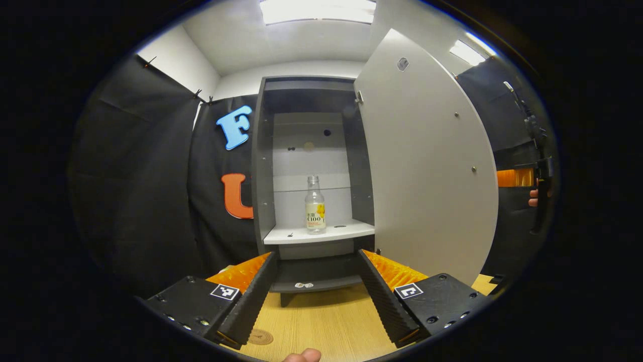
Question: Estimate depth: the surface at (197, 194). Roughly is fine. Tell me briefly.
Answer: The distance between the lens and the surface at (197, 194) is 79 cm.

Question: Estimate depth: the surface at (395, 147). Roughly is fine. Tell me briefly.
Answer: The distance between the lens and the surface at (395, 147) is 34 cm.

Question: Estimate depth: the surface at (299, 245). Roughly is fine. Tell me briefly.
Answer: The distance between the lens and the surface at (299, 245) is 64 cm.

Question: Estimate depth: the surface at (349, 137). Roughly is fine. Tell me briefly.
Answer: The distance between the lens and the surface at (349, 137) is 66 cm.

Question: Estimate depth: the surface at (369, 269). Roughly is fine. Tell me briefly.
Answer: The distance between the lens and the surface at (369, 269) is 11 cm.

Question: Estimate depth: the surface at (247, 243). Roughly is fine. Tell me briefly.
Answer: The distance between the lens and the surface at (247, 243) is 80 cm.

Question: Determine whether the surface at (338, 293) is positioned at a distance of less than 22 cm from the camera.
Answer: No.

